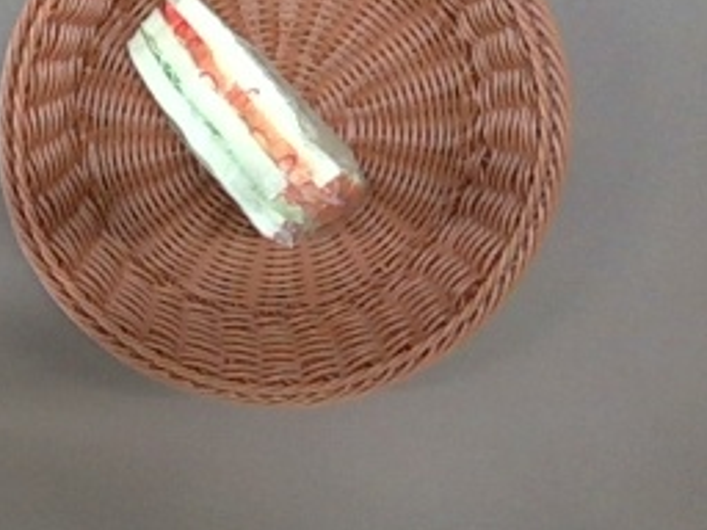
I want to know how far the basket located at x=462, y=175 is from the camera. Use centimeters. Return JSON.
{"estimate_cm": 59.1}

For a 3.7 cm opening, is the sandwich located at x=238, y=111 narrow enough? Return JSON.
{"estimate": false}

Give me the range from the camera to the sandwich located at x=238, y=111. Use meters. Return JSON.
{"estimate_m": 0.504}

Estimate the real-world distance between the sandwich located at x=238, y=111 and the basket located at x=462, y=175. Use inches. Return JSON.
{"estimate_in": 6.1}

